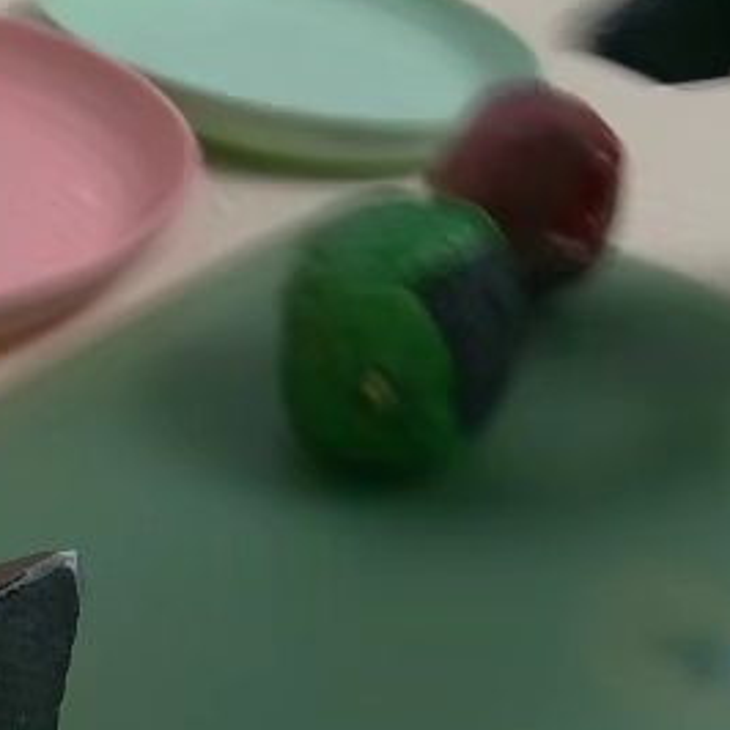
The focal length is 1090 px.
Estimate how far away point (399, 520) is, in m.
0.234
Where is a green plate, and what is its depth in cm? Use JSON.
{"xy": [393, 78], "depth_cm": 44.5}
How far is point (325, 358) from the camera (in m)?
0.217
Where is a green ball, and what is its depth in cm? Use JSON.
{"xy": [404, 314], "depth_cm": 21.1}
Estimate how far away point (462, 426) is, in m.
0.225
